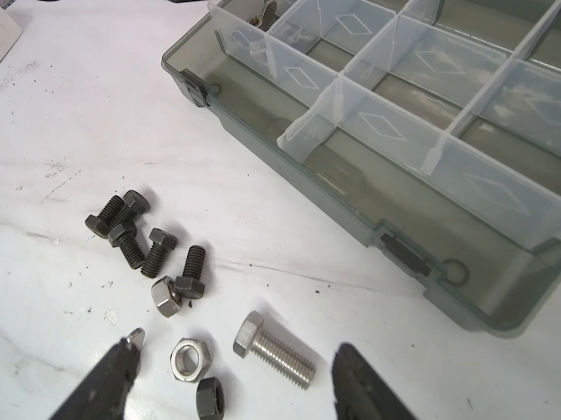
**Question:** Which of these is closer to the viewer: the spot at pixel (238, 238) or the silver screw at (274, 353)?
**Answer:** The silver screw at (274, 353)

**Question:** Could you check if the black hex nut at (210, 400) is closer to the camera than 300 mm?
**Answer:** Yes

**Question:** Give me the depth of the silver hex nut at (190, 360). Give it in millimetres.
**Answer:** 228 mm

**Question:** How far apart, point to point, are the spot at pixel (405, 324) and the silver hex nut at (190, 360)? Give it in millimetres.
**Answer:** 142 mm

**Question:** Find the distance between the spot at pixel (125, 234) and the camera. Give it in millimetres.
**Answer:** 251 mm

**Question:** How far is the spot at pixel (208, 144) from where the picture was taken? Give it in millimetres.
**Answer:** 289 mm

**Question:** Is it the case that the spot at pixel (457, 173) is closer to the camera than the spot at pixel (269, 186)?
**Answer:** Yes

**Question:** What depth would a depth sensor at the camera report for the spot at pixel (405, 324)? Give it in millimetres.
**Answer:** 223 mm

